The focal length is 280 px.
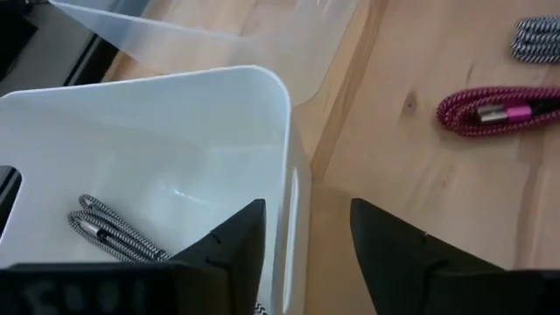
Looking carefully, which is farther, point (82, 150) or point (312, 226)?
point (82, 150)

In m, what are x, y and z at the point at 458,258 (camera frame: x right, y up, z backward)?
(0.039, -0.022, -0.061)

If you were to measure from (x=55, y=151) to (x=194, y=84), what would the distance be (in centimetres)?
13.0

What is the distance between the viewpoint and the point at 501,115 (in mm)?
156

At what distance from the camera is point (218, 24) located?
0.26 meters

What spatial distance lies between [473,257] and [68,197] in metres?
0.25

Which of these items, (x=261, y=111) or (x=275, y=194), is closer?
(x=261, y=111)

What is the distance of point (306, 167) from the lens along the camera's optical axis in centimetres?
16.6

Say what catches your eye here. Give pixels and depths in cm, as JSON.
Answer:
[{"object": "white plastic bin", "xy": [174, 130], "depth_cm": 19.1}]

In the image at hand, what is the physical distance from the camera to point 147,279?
35 mm

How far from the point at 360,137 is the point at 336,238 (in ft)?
0.22

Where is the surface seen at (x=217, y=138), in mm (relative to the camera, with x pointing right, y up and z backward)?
(-45, 15, -194)

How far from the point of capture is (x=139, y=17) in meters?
0.28

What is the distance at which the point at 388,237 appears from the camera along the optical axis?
74mm

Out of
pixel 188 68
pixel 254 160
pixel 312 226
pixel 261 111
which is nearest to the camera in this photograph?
pixel 261 111

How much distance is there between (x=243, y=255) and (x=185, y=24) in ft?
0.86

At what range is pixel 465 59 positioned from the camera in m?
0.18

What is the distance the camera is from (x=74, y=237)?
0.675ft
